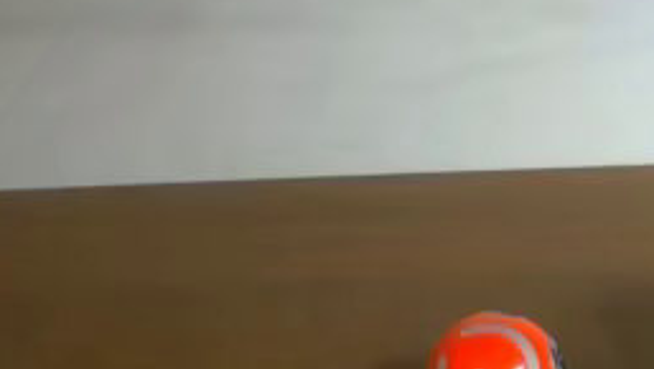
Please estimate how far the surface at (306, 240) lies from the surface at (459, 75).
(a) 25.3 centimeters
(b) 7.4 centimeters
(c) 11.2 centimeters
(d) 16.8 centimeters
d
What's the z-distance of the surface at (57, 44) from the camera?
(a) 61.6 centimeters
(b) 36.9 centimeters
a
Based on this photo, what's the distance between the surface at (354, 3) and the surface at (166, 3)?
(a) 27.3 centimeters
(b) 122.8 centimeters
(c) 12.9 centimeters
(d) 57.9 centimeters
c
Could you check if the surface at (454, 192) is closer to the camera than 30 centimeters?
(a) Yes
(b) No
b
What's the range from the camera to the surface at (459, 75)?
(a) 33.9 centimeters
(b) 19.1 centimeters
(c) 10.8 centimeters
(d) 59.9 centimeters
d
